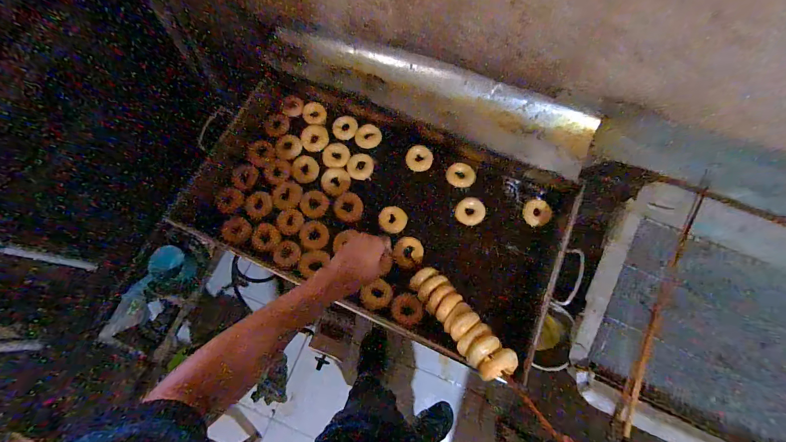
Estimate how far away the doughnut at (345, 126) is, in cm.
89.7
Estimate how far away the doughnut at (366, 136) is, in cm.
89.1
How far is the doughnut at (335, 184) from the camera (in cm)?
88.1
